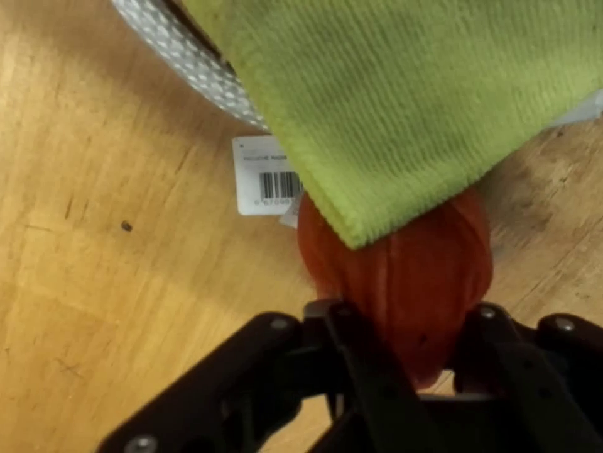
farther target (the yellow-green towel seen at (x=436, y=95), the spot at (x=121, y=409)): the spot at (x=121, y=409)
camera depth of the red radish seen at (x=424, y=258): 13 centimetres
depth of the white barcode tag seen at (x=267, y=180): 18 centimetres
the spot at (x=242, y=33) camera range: 12 centimetres
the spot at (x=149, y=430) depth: 8 centimetres
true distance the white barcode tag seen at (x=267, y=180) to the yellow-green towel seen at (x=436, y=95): 8 centimetres
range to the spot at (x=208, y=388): 10 centimetres
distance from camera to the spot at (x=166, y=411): 9 centimetres
